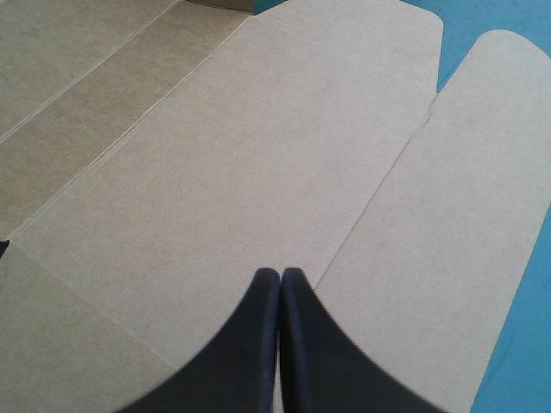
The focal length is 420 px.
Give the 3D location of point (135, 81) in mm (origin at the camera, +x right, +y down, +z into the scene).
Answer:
(-120, -91, 370)

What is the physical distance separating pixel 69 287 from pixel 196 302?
3.24 inches

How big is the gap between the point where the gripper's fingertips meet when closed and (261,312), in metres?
0.031

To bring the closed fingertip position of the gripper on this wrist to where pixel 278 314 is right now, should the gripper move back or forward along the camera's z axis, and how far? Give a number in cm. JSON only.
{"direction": "back", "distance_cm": 2.5}

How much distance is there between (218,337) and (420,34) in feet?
1.216

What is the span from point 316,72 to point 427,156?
0.119 meters

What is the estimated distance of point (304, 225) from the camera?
0.284 metres

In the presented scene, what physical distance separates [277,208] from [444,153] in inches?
5.06

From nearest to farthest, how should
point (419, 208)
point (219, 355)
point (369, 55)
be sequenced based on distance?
point (219, 355) < point (419, 208) < point (369, 55)

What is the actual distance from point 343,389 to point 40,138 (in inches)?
13.49

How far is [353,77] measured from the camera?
35.9 cm

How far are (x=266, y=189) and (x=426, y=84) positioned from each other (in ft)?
0.532

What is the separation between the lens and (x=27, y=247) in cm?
28.6

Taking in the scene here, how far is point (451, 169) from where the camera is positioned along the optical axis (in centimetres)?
30.2

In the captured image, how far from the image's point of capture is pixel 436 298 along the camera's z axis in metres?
0.252

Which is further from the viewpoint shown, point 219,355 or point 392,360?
point 392,360

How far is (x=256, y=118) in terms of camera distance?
0.339m

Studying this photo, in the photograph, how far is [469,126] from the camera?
1.058ft

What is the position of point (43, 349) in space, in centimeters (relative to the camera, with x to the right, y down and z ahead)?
(-13.4, 9.5, 24.9)

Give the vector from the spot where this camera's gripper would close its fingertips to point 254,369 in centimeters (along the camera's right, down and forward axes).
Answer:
(-0.5, -0.2, -5.1)

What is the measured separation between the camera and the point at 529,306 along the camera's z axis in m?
0.247

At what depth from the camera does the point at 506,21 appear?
38.6cm

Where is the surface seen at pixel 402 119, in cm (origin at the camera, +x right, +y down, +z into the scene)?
(9.9, -5.2, 33.0)

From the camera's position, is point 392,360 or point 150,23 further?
point 150,23

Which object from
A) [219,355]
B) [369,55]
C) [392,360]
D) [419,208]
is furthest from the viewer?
[369,55]

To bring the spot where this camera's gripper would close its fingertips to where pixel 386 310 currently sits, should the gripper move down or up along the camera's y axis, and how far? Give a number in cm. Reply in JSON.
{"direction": "down", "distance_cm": 4.0}

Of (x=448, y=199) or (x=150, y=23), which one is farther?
(x=150, y=23)
